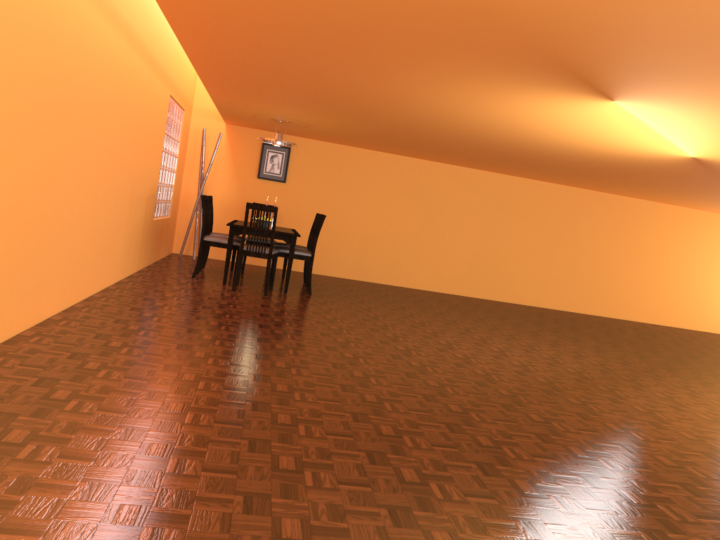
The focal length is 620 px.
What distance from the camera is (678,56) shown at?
2.62m

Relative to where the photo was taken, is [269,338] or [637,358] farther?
[637,358]

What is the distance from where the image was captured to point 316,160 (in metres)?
8.04

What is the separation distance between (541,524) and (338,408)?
41.2 inches

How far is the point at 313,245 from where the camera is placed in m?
6.13

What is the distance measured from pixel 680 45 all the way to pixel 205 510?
95.5 inches

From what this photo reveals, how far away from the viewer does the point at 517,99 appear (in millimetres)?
3884

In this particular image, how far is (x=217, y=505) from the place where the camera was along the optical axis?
5.57 feet

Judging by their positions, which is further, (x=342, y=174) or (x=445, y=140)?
(x=342, y=174)

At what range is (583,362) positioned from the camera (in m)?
4.87

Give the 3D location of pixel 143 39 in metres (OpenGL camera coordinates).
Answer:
(-1.63, 1.73, -4.69)

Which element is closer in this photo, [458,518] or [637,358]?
[458,518]

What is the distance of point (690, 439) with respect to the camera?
3158 mm

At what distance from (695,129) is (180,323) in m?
3.44

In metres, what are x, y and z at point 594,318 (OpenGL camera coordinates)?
(3.14, -0.65, -8.35)

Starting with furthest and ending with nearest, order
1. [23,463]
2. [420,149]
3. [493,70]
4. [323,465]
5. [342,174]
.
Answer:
1. [342,174]
2. [420,149]
3. [493,70]
4. [323,465]
5. [23,463]

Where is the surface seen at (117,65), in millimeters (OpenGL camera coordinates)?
(-1594, 1340, -4091)

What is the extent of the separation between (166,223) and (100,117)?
326cm

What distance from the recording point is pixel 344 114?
5.57 metres

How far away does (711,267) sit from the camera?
901cm

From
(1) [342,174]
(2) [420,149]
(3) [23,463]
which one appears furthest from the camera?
(1) [342,174]

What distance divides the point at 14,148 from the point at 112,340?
3.47 ft

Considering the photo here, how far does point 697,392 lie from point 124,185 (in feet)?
14.7
